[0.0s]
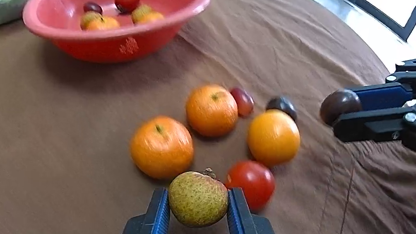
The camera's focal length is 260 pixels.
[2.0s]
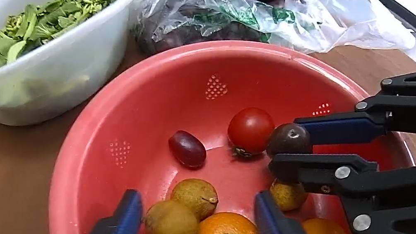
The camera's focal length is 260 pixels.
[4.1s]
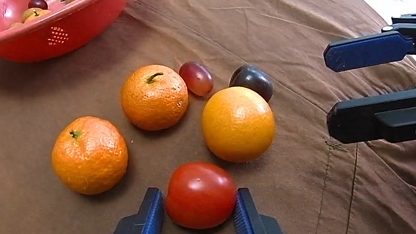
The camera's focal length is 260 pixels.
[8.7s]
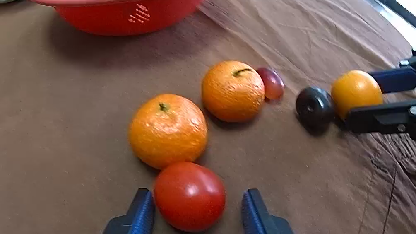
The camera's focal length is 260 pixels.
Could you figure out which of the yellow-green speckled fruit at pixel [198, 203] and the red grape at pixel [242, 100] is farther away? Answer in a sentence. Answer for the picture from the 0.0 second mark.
I think the red grape.
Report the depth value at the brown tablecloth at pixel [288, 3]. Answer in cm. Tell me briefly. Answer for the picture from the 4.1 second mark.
Roughly 23.2 cm.
